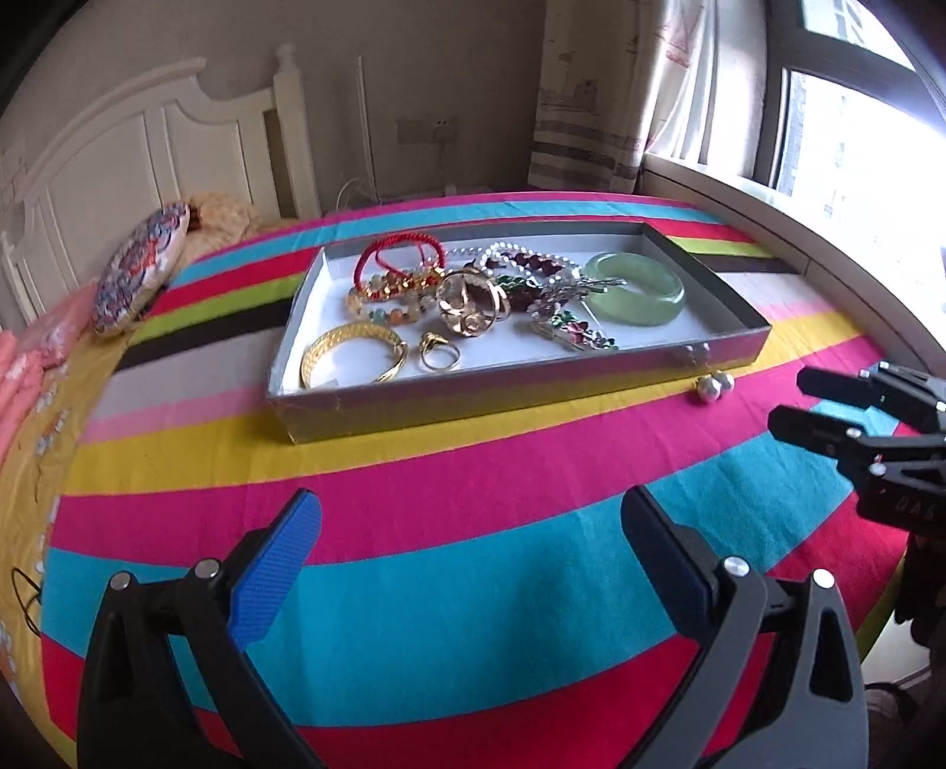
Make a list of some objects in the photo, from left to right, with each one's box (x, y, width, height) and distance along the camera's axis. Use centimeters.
silver jewelry tray: [267, 220, 504, 222], 15.3 cm
gold bangle: [300, 322, 109, 66], 21.0 cm
red cord bracelet: [353, 232, 93, 66], 23.4 cm
gold ring: [419, 332, 42, 41], 20.1 cm
white pearl bracelet: [477, 242, 105, 44], 26.4 cm
green jade bangle: [583, 252, 102, 75], 21.1 cm
pearl earring: [695, 374, 28, 29], 17.0 cm

